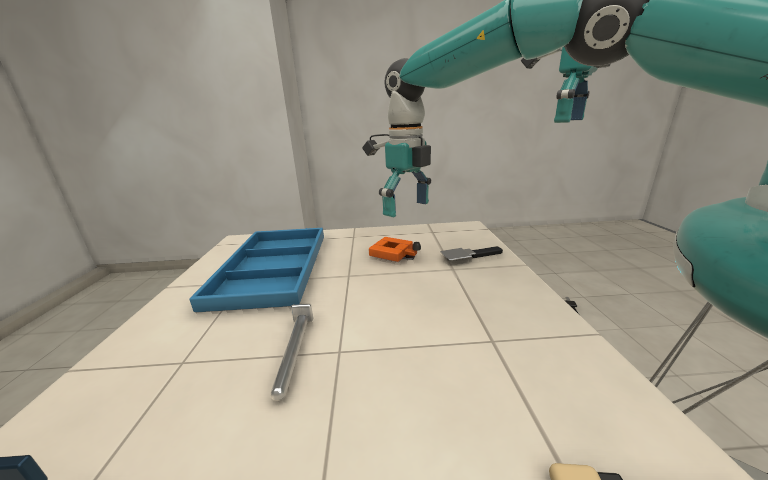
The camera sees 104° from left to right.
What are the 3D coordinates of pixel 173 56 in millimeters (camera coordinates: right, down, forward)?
(-1328, -1158, 1897)

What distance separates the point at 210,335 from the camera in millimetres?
431

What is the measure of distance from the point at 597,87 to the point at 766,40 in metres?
2.912

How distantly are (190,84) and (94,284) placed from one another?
1.663 metres

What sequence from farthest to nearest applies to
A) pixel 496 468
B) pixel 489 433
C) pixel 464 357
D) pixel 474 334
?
pixel 474 334 > pixel 464 357 > pixel 489 433 > pixel 496 468

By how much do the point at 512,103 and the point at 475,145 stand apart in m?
0.441

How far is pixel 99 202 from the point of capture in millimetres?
2220

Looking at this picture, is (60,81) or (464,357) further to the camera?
(60,81)

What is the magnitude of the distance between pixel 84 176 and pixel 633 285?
3.819 metres

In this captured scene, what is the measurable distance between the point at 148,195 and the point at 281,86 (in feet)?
4.210

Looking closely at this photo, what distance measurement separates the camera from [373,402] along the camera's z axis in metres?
0.318

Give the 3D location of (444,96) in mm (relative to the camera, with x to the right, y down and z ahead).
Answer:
(506, -1201, 2515)

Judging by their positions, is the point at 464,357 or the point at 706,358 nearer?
the point at 464,357

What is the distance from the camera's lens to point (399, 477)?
9.90 inches

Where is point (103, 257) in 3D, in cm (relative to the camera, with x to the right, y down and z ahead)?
(-222.5, 13.9, 238.5)

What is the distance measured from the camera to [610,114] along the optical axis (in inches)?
103.69

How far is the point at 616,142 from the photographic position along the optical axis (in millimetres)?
2729

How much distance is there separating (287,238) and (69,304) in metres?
2.306

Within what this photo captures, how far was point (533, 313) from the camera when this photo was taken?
444 mm

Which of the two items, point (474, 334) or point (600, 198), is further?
point (600, 198)

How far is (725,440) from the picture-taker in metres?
1.030

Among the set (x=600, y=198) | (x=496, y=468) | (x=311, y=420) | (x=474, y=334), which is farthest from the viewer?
(x=600, y=198)

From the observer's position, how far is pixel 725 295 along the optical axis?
427 millimetres
